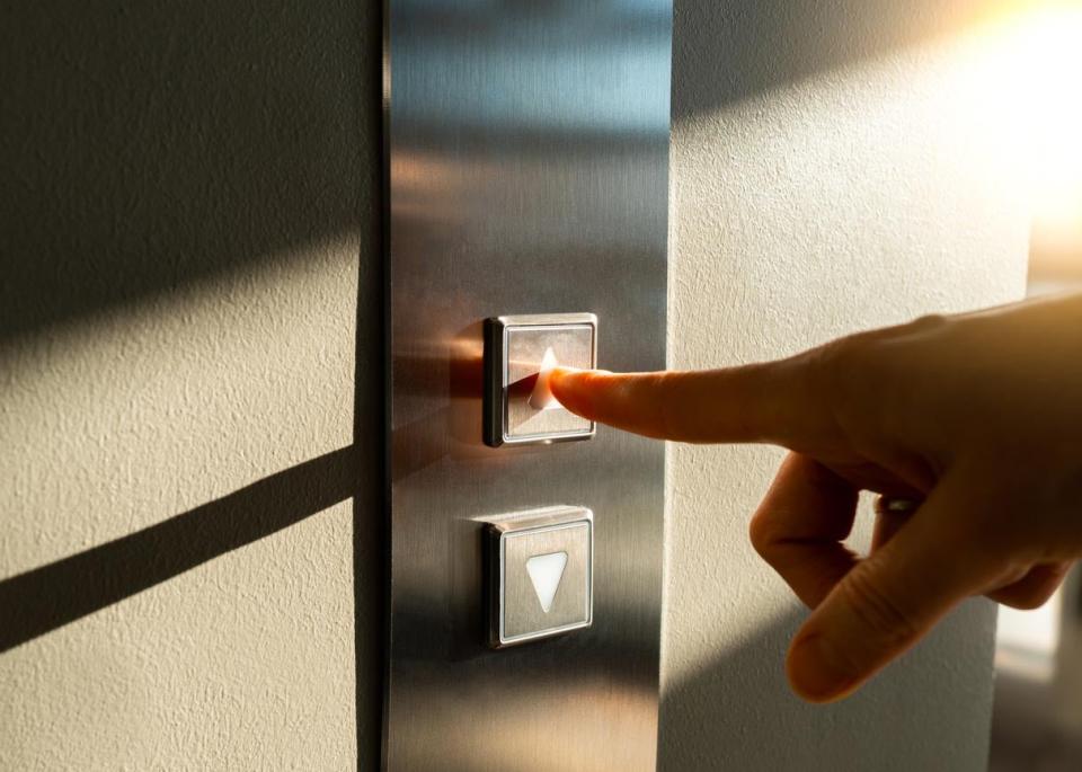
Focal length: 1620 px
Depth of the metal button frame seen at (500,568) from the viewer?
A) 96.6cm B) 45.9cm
B) 45.9cm
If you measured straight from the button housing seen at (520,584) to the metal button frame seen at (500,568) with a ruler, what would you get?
1.0cm
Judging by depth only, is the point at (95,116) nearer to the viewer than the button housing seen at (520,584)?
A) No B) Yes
B) Yes
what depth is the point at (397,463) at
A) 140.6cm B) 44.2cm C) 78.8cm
B) 44.2cm
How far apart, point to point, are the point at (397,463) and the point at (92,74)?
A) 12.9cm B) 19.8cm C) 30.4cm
A) 12.9cm
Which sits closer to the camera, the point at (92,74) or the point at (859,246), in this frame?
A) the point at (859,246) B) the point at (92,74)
B) the point at (92,74)
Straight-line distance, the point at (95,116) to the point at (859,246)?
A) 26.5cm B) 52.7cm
A) 26.5cm
